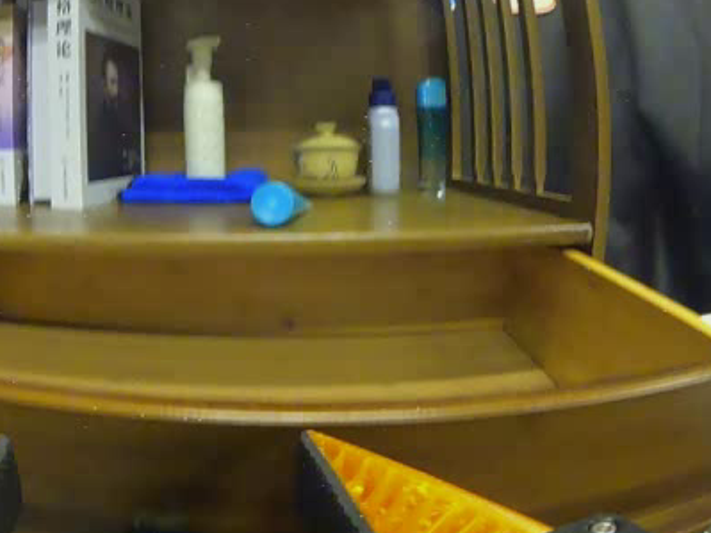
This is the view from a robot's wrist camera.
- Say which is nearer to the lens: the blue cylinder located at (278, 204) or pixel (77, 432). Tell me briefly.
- Going with pixel (77, 432).
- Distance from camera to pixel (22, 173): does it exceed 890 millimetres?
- nope
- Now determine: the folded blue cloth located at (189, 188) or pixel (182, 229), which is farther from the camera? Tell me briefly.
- the folded blue cloth located at (189, 188)
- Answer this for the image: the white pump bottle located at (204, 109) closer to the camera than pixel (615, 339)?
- nope
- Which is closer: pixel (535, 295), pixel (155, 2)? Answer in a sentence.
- That would be pixel (535, 295).
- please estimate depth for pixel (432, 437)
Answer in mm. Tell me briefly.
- Maybe 175 millimetres.
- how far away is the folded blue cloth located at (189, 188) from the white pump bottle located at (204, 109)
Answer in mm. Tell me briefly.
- ~107 millimetres
